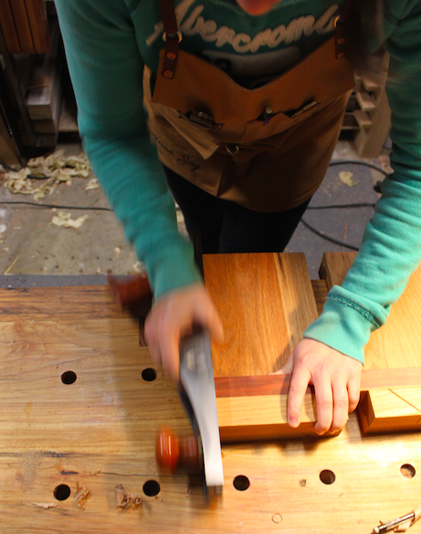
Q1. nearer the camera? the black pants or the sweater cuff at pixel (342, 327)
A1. sweater cuff

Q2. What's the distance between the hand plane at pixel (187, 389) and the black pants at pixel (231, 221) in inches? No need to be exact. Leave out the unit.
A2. 18

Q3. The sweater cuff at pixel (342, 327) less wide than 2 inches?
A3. No.

